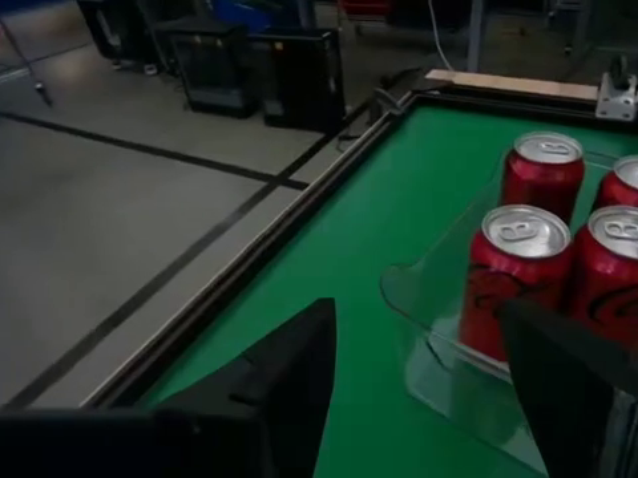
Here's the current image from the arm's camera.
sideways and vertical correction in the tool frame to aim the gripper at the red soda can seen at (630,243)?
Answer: Right by 5.7 inches / down by 1.3 inches
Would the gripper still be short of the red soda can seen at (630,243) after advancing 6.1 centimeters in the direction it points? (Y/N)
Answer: Y
